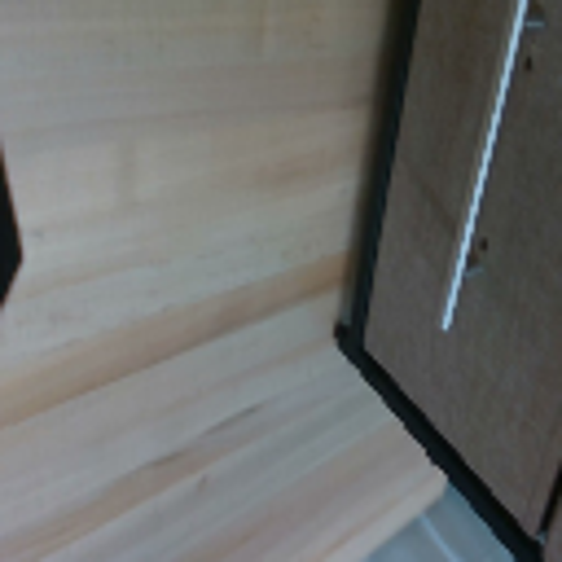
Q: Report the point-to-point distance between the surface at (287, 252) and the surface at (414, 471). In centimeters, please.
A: approx 41.5 cm
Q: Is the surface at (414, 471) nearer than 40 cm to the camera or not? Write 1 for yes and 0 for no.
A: 0
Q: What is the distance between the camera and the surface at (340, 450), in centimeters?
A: It's about 66.2 cm away.
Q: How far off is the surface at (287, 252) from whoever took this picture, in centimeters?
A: Close to 50.3 cm.
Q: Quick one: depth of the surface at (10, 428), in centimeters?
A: 38.9 cm, roughly.
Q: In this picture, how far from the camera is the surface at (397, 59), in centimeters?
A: That's 50.8 cm.
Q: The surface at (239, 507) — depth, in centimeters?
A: Around 57.7 cm.
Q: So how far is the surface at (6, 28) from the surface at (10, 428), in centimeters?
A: About 20.5 cm, straight-line.
